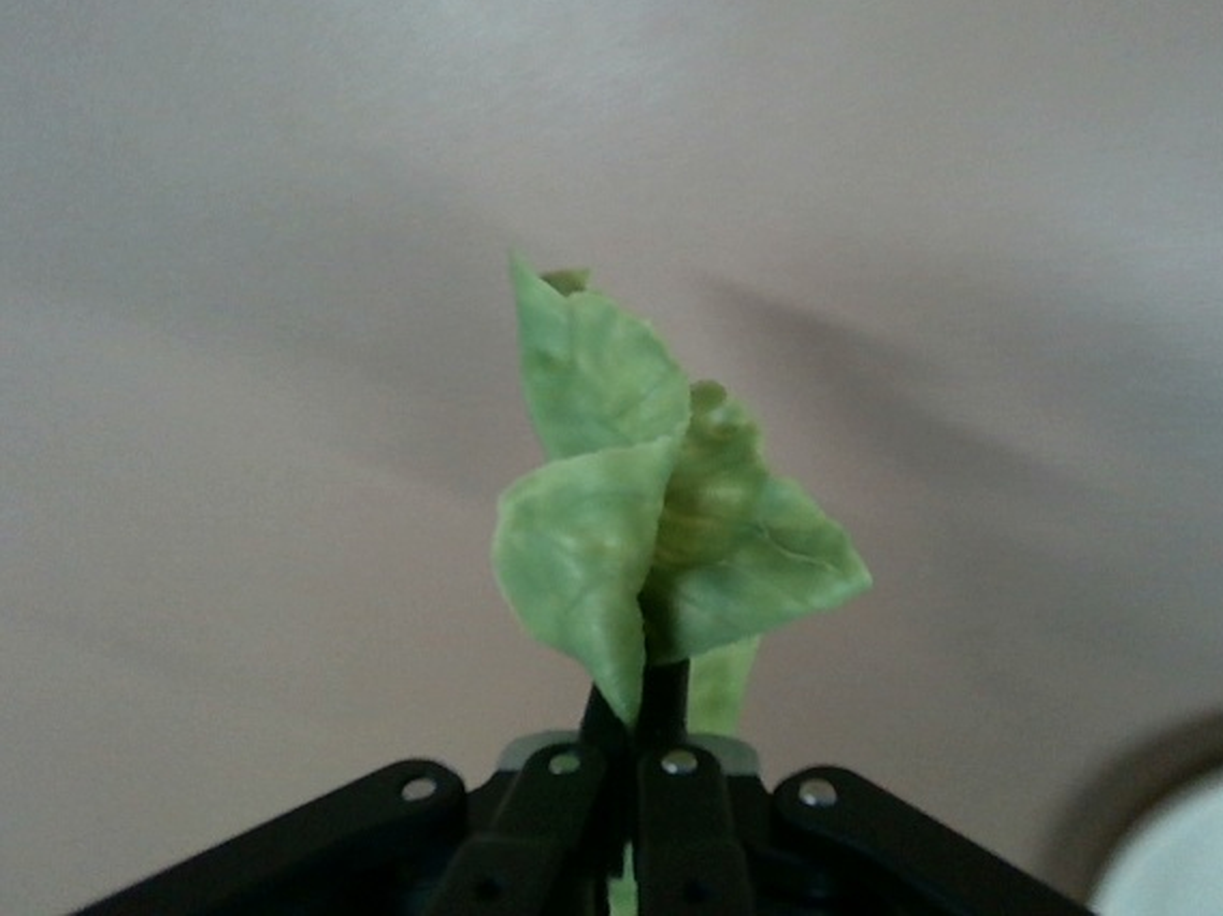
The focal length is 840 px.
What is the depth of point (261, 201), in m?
0.313
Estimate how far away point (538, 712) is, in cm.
37.0
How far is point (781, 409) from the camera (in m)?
0.317
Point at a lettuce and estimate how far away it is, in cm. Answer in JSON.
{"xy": [652, 549], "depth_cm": 13.3}
